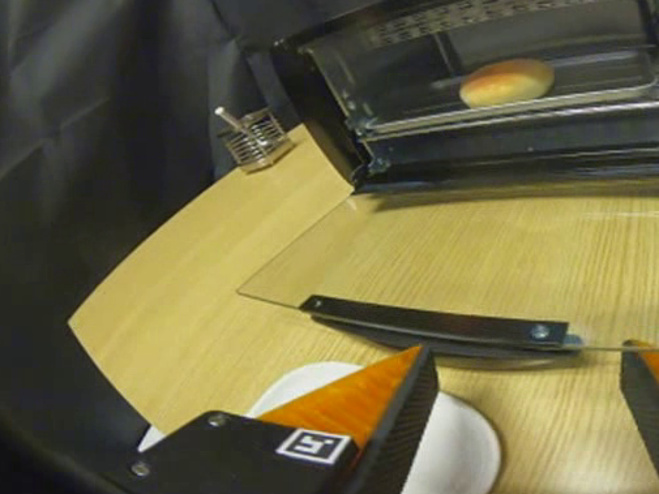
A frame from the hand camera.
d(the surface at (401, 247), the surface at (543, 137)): 16 cm
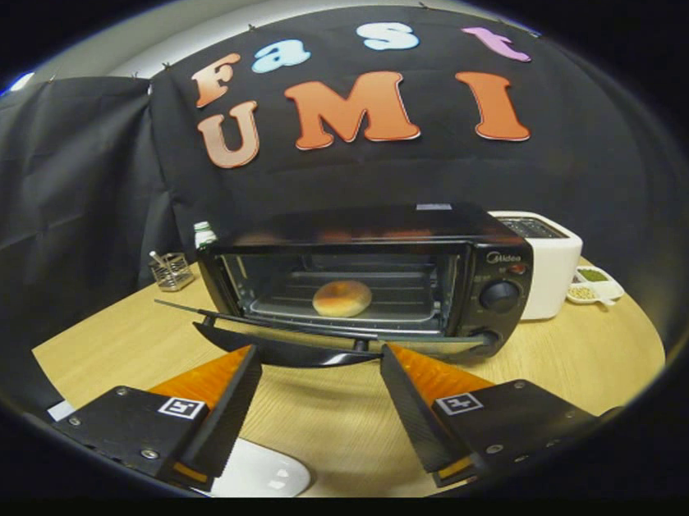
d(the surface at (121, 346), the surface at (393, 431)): 58 cm
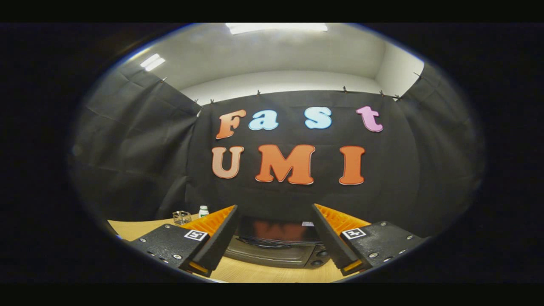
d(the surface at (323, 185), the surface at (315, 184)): 4 cm
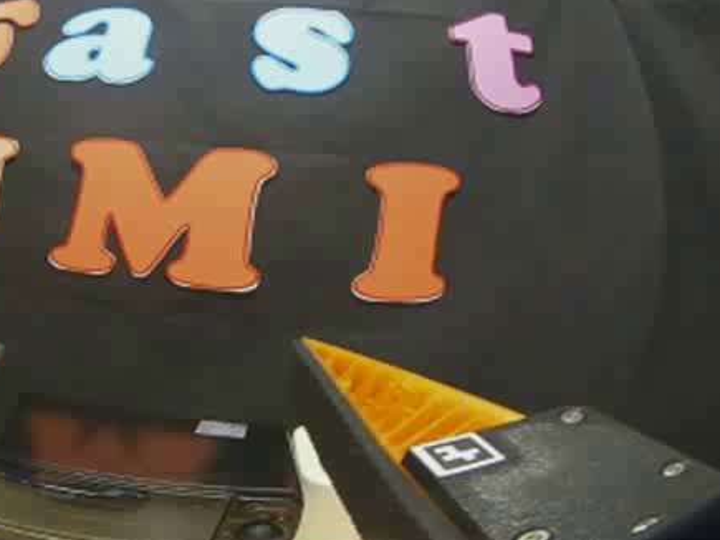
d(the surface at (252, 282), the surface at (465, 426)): 73 cm
